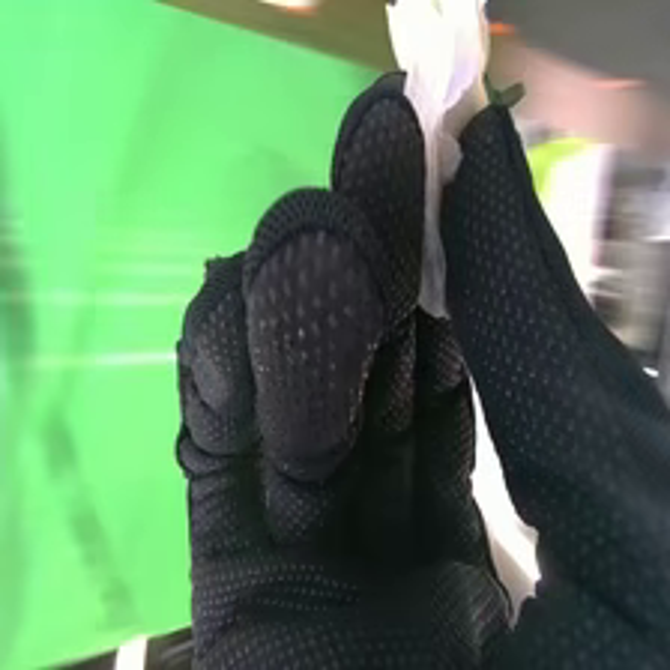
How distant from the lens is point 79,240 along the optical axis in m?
0.92

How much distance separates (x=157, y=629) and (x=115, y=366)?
0.52 metres

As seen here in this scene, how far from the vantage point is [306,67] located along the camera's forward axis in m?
1.05

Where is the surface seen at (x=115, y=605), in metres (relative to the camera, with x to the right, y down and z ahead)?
(-0.691, 0.476, 1.037)

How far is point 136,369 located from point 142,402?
0.06 m

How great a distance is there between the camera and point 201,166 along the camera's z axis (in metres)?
0.99

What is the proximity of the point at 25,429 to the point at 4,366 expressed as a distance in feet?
0.35

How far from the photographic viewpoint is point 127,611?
3.456 feet

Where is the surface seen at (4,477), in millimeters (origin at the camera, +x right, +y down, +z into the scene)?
(-911, 222, 917)

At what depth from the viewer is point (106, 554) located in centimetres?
101.4

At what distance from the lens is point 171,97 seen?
944mm

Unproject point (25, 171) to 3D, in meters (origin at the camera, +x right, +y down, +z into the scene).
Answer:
(-0.811, -0.235, 0.869)

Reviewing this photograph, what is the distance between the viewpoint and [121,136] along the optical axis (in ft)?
3.02

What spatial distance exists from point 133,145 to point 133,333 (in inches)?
11.87

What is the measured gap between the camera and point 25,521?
93.6 cm

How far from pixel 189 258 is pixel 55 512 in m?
0.55

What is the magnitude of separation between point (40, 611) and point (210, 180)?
0.85 m

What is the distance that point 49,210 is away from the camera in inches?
35.31
